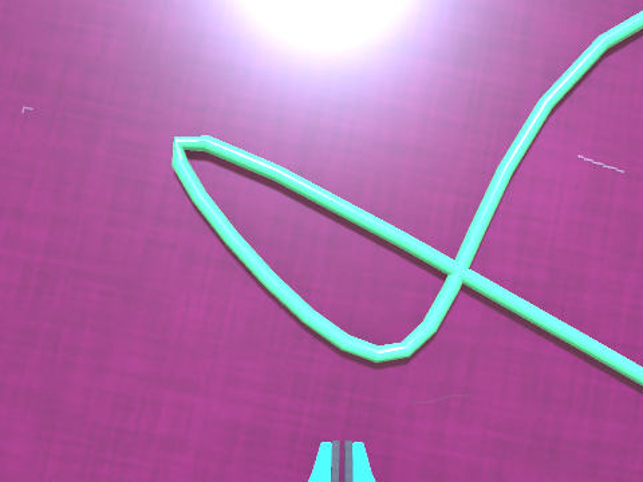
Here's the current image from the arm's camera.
Find the depth of the spot at pixel (39, 113). (in centimeters)
=> 11.5
Estimate the camera's range to the spot at pixel (352, 189). (in centimeters)
=> 11.3
how far away is the spot at pixel (531, 55) from the camera in this shot
(in centimeters)
=> 11.5
Estimate how far from the lens the spot at pixel (615, 107) is. (in centimeters)
=> 11.4
Distance from the spot at pixel (631, 22) to the spot at pixel (504, 139)? (in centimeters)
=> 3.5
Say the depth of the spot at pixel (504, 139). (in centimeters)
=> 11.4
What's the distance to the spot at pixel (55, 35) from the camera position? (in centimeters)
=> 11.7
Along the viewing direction, how far away is the spot at pixel (631, 22)? (in centimeters)
=> 11.2
